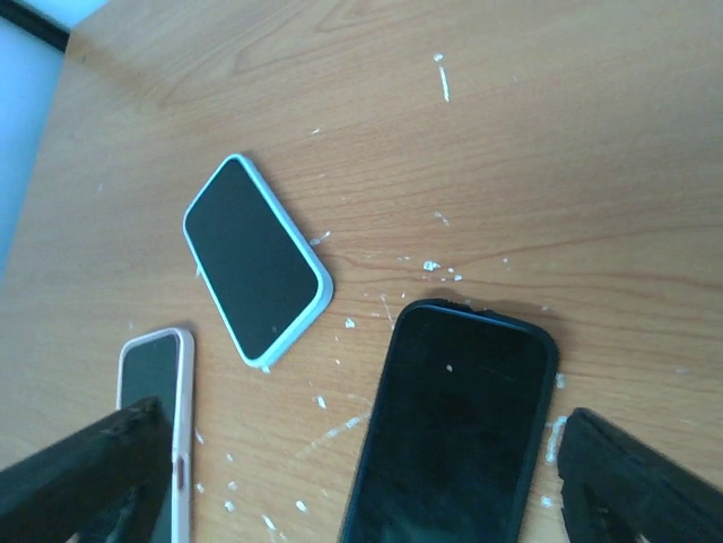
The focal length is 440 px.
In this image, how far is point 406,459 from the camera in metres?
0.200

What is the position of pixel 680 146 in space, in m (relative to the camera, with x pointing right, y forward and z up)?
(0.129, 0.177, 0.050)

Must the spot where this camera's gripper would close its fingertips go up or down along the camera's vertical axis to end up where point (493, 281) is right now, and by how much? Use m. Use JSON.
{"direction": "up", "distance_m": 0.027}

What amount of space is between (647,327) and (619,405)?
3.2cm

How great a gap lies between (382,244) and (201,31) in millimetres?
326

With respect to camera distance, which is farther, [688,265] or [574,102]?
[574,102]

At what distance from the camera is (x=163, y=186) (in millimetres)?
397

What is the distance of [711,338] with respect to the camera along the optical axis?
0.157m

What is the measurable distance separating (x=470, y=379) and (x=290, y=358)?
4.59 inches

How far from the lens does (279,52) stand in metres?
0.344

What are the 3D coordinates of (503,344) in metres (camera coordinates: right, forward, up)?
(0.060, 0.187, -0.032)

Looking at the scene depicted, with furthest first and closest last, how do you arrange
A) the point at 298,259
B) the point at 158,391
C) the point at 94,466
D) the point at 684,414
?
the point at 158,391
the point at 298,259
the point at 684,414
the point at 94,466

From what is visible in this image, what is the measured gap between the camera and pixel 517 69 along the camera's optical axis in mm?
225

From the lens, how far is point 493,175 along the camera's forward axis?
8.64 inches

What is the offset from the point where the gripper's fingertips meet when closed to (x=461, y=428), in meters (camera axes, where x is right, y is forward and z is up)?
(0.042, 0.094, -0.035)

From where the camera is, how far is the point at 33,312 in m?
0.494

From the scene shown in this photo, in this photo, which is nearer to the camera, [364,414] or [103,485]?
[103,485]

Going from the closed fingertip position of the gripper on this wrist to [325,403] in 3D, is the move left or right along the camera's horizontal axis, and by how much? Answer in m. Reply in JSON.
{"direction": "left", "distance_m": 0.021}

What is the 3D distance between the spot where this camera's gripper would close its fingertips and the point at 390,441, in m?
0.121

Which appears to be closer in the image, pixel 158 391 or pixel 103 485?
pixel 103 485

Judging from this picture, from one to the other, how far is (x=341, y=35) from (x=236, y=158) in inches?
4.50

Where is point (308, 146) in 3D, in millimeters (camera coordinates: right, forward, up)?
(-35, 300, 83)

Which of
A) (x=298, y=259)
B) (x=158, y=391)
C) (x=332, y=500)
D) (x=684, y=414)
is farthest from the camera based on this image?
(x=158, y=391)

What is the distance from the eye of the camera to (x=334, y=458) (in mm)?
233

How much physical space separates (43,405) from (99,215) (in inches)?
7.72

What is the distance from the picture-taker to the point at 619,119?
192 mm

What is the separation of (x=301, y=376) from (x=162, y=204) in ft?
0.749
